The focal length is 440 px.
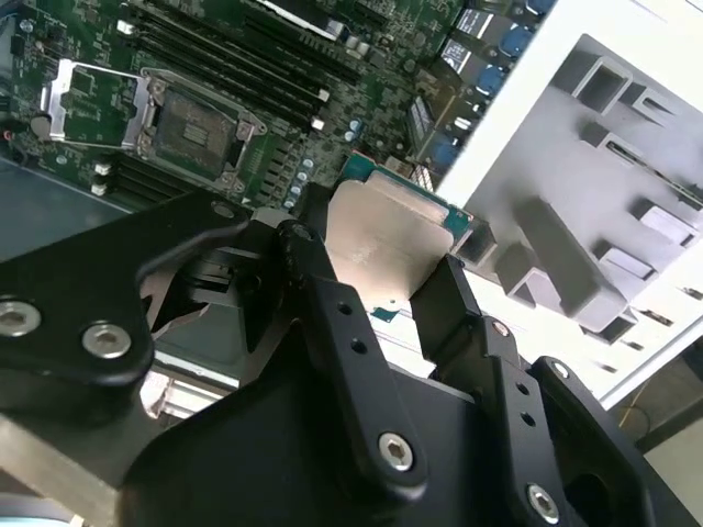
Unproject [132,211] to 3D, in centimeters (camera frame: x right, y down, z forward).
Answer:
(-19.6, -4.5, 39.0)

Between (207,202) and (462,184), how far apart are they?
13.8cm

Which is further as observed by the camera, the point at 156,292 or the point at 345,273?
the point at 345,273

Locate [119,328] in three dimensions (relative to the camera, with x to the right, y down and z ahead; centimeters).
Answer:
(-3.4, 1.0, 6.3)

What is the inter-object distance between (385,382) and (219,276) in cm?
5.2

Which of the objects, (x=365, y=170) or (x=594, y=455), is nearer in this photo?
(x=594, y=455)

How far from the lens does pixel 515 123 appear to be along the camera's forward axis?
19.0cm

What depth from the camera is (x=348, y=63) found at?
0.319 metres

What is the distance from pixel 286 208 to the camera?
0.383 meters

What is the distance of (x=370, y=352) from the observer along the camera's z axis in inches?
3.06

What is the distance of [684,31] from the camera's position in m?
0.308

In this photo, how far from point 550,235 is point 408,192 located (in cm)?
25.2

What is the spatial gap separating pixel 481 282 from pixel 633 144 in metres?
0.175

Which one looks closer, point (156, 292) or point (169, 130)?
point (156, 292)

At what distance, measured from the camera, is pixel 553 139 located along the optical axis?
356 mm

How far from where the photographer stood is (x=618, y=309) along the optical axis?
0.883 ft

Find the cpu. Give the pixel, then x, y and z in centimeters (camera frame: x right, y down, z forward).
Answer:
[390,231], at (1.3, -1.0, 14.1)

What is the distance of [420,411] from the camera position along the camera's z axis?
8.1 centimetres

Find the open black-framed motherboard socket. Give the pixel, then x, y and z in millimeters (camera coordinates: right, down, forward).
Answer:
[188,125], at (-130, -109, 348)
